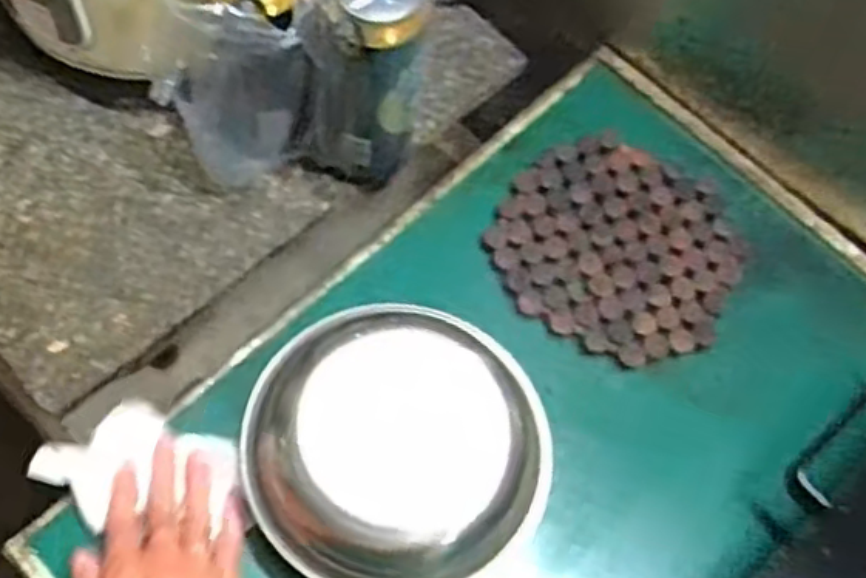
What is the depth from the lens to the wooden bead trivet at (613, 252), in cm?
64.6
